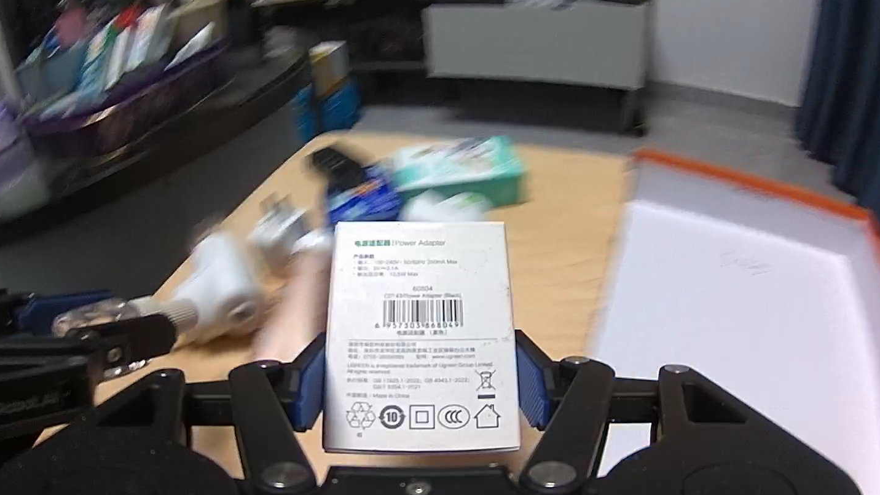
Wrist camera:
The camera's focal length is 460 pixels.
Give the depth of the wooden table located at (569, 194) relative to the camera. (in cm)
It's 38.7 centimeters away.
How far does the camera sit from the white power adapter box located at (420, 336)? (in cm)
Close to 12.4 centimeters.
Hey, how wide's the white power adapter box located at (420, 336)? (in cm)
Approximately 5.2 centimeters.
